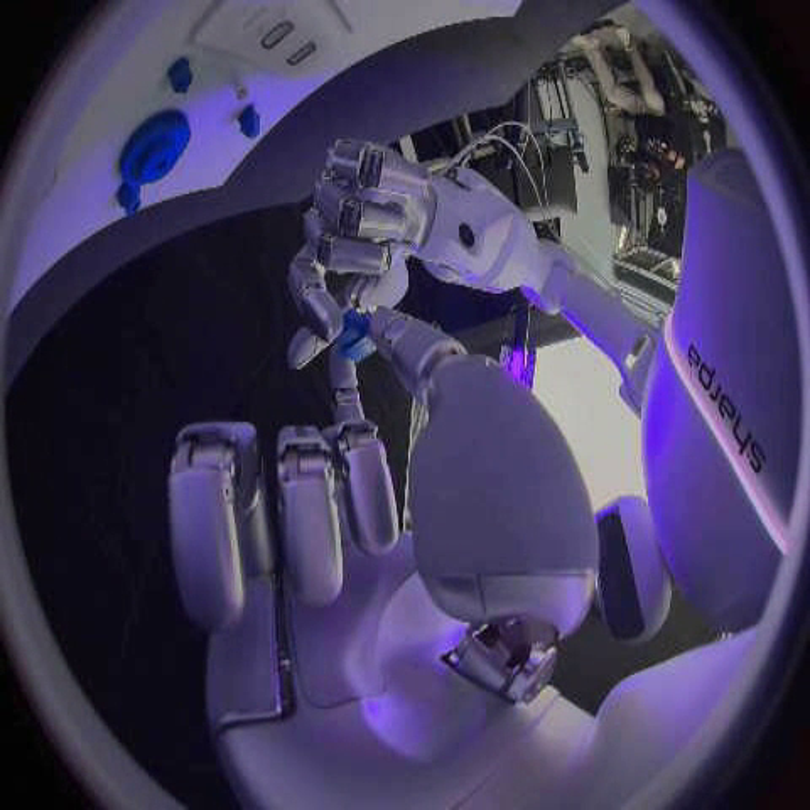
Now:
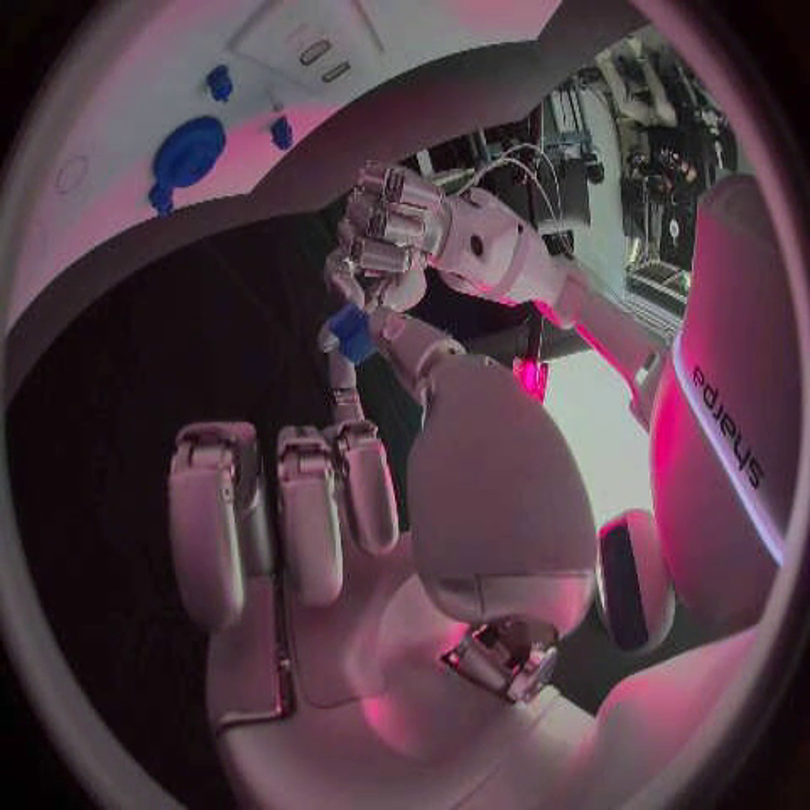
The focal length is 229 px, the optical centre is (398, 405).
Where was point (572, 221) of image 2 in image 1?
[559, 209]
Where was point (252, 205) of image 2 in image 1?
[225, 198]
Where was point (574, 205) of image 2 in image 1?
[561, 191]
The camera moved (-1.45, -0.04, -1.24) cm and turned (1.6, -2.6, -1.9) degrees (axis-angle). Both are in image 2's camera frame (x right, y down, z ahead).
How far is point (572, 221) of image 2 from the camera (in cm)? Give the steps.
In image 1: (559, 209)
Lens distortion: too large to triangulate
Depth ≈ 88.2 cm
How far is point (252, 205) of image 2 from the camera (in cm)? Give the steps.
In image 1: (225, 198)
Lens distortion: too large to triangulate
Depth ≈ 27.5 cm
